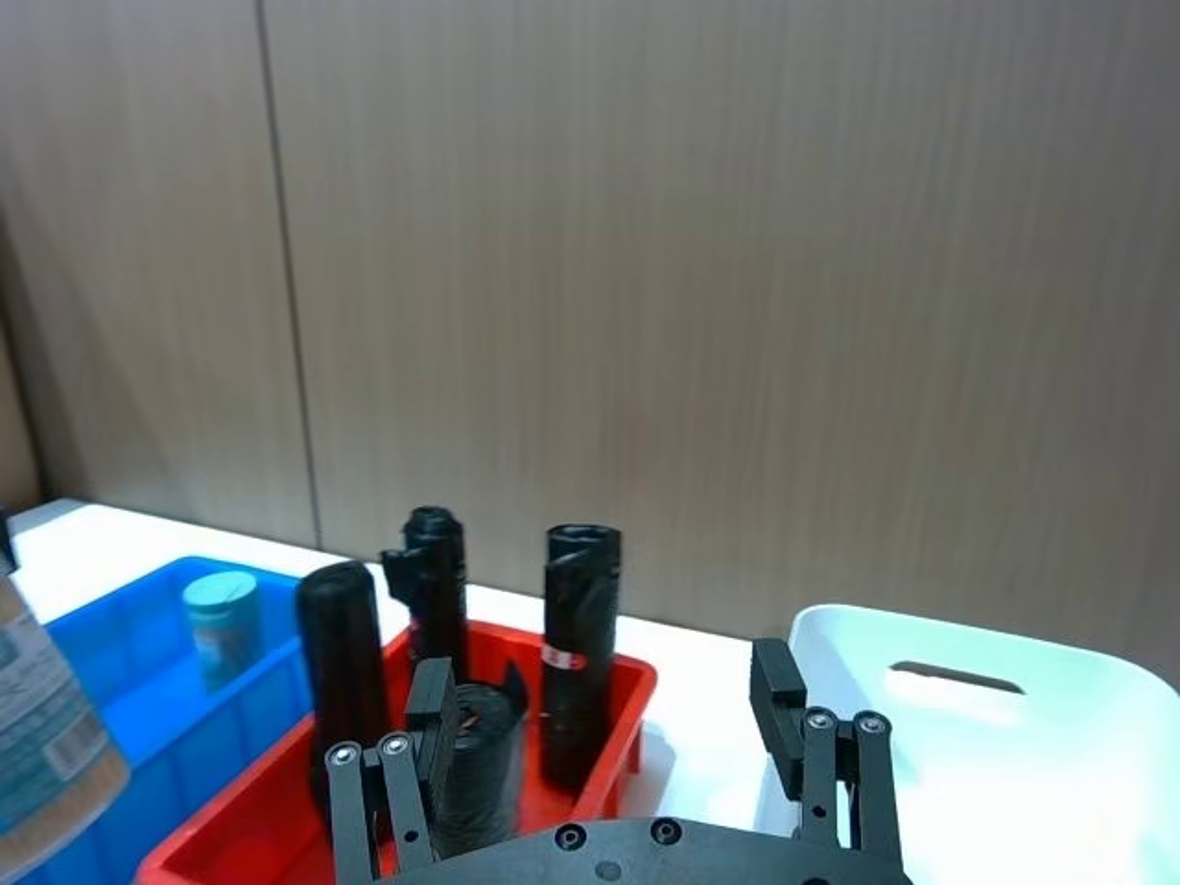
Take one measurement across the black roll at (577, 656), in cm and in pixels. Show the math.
Real size ≈ 4.0 cm
Opposite edges: (542, 655), (610, 658)
Size in the image = √((610 − 542)² + (658 − 655)²) = 68 px
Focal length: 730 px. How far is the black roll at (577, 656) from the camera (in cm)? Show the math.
Distance from the camera = focal length × real size ÷ size in the image = 730 × 4.0 ÷ 68 = 42.9 cm
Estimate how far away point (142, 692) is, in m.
0.529
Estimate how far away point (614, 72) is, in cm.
52.1
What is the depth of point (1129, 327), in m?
0.455
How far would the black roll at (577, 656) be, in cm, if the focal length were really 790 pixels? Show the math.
Distance from the camera = focal length × real size ÷ size in the image = 790 × 4.0 ÷ 68 = 46.5 cm
